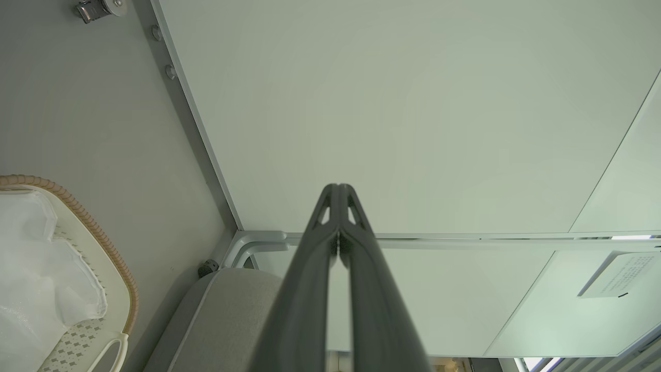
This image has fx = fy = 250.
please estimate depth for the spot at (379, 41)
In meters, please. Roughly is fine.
0.54
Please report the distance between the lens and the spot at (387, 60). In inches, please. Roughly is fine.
22
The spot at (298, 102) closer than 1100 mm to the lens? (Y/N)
Y
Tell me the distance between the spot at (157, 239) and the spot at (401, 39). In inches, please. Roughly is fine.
29
